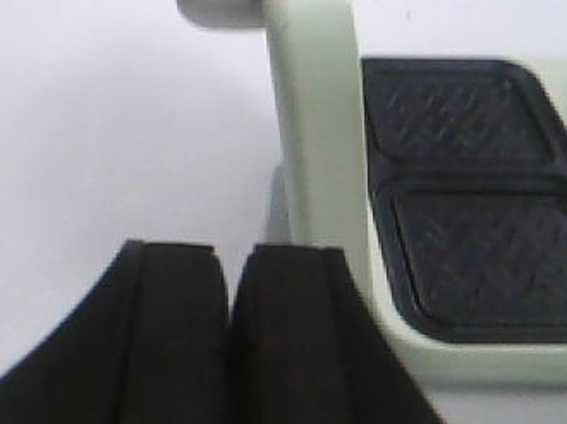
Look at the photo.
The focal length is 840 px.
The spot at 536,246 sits 0.48 m from the camera.
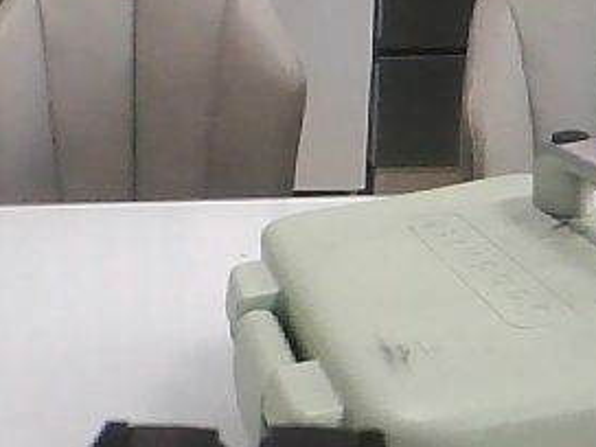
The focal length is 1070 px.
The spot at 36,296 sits 0.72 m from the camera.
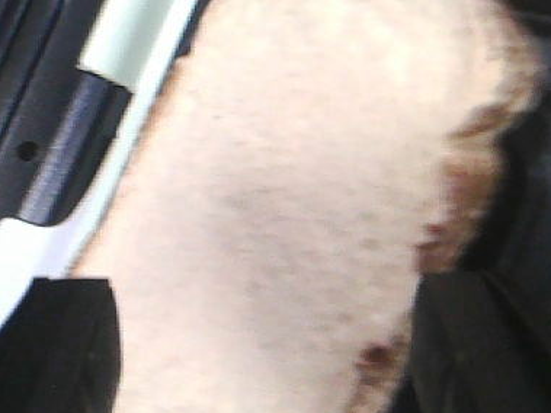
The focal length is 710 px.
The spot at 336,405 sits 0.15 m from the camera.
